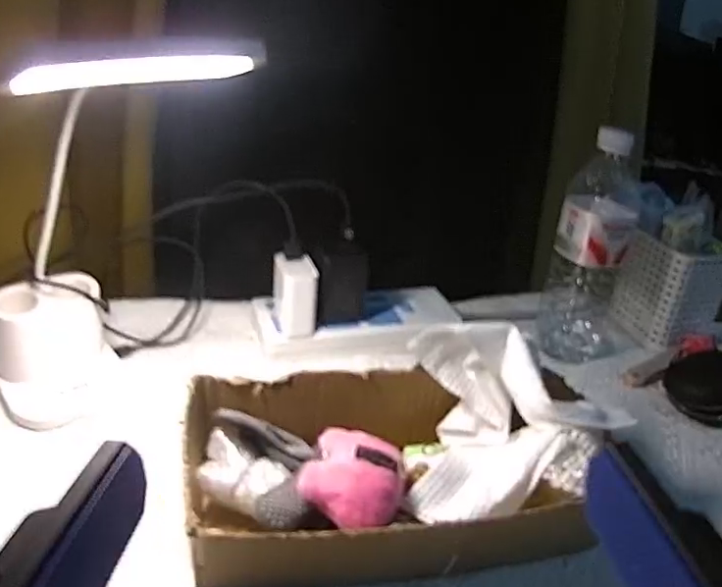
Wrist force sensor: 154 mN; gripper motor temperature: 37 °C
### Guess how far the spot at <131, 350> is from the lens. I need it in centimeters. Leave out the unit.
49.8

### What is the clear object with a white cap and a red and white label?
A plastic bottle

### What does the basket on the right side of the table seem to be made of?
It seems to be made of white plastic.

### Tell me by how much the spot at <352, 26> is farther from the camera than the cardboard box located at <395, 554>. I need it in centimeters. Leave out the unit.
55.1

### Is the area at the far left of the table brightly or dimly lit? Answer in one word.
Brightly

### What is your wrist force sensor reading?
My wrist force sensor reads 154 mN.

### What is the distance between the camera and the spot at <56, 305>? I need it in centimeters. Leave out the unit.
41.7

### At what distance from the camera does the spot at <543, 59> appear? I need it in centimeters. Leave out the unit.
102.4

